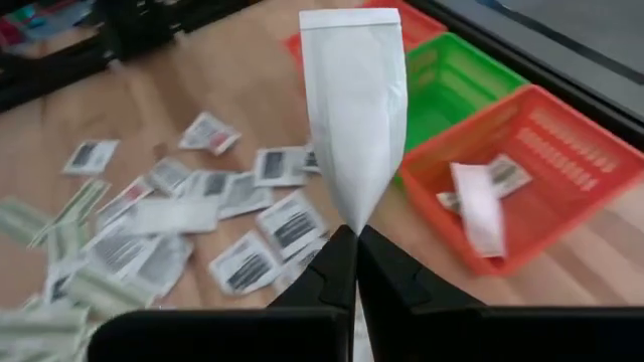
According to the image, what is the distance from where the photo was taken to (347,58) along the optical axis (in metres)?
0.109

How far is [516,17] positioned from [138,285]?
1.970 m

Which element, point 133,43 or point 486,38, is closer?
point 486,38

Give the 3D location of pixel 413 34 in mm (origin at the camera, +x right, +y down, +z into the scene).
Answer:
(102, -177, 389)

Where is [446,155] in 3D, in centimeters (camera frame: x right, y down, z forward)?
(10.4, -2.4, 28.6)

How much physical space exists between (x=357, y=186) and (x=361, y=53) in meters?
0.045

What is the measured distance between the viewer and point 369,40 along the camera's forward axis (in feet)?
0.362

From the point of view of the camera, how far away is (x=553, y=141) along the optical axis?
0.941ft

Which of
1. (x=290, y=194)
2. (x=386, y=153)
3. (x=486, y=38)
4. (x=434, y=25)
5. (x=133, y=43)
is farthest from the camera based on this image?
(x=133, y=43)

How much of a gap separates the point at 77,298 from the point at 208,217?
0.132m

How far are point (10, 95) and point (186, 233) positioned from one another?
15.79 inches

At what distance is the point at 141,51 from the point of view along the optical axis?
0.509 m

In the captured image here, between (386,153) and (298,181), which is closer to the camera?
(386,153)

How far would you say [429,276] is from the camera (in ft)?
0.229

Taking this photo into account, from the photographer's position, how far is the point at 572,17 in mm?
1559

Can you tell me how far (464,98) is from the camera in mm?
357

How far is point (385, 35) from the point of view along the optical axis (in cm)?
11.1

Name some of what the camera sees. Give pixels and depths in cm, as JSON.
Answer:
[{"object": "baskets", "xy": [523, 172], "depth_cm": 29.9}]
